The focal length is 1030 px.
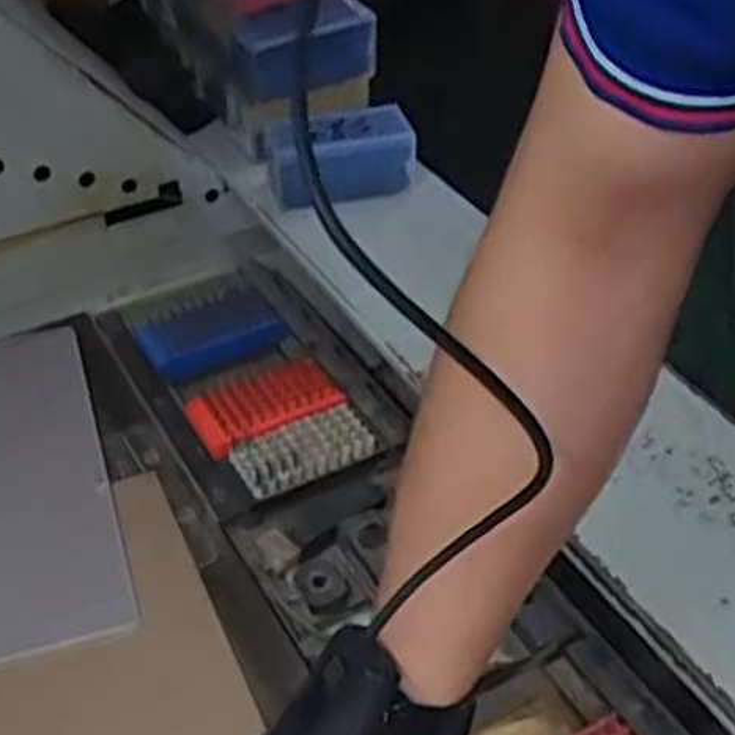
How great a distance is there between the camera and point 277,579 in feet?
2.267

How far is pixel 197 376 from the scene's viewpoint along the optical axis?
2.841 feet

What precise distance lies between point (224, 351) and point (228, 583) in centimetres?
23.5

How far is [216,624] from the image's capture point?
25.77 inches

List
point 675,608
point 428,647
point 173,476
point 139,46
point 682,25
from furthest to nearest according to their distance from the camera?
point 139,46, point 173,476, point 675,608, point 428,647, point 682,25

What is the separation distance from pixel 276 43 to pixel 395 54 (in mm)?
210

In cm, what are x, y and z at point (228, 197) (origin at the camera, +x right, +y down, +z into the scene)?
(-13.1, -15.8, 97.5)

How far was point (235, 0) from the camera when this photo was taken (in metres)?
0.954

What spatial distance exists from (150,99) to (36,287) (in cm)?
20.8

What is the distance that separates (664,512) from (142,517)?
34.9 cm

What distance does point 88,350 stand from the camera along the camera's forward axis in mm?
903

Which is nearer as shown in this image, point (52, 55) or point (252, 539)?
point (252, 539)

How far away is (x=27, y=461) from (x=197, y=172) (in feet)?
1.003

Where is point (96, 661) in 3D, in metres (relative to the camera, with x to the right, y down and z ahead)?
(-0.170, 0.184, 0.624)

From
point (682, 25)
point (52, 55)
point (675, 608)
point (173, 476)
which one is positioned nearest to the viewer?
point (682, 25)

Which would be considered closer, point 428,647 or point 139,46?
point 428,647

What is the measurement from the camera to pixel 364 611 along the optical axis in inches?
26.37

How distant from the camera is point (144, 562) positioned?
2.224ft

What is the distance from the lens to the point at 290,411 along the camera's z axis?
0.777 meters

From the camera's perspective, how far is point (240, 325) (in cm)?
85.7

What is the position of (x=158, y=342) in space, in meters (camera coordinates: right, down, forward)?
(-0.170, -0.020, 0.828)
